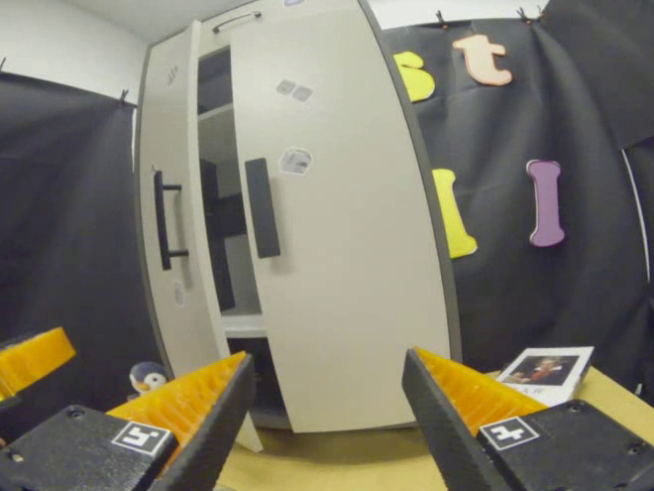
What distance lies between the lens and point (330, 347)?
43.3cm

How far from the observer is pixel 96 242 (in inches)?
35.43

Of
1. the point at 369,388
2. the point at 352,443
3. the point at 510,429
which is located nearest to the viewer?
the point at 510,429

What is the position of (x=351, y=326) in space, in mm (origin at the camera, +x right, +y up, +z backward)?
(34, -129, -430)

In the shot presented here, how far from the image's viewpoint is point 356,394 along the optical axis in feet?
1.403

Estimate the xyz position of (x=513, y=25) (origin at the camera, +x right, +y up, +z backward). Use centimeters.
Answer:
(73.1, 93.9, -76.4)

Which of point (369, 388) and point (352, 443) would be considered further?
point (352, 443)

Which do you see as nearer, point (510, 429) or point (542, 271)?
point (510, 429)

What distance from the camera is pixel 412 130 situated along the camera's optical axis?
418 millimetres

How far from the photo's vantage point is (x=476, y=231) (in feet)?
2.764

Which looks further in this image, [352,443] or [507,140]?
[507,140]

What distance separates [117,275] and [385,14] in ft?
5.052

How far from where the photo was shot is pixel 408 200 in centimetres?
42.0

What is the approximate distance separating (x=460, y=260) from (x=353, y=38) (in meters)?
0.705

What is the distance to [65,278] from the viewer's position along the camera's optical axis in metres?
0.779

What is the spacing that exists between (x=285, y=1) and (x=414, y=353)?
27.61 inches

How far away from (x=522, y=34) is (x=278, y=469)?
1.655m

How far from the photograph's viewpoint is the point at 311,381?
43.7 centimetres

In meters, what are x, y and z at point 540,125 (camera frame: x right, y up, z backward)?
(0.680, 0.418, -0.769)

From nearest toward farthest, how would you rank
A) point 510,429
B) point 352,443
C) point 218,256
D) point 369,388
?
point 510,429 → point 369,388 → point 352,443 → point 218,256

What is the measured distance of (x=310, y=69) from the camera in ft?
1.434

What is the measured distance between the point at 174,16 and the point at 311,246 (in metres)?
1.958

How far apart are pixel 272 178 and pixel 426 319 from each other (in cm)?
31.8
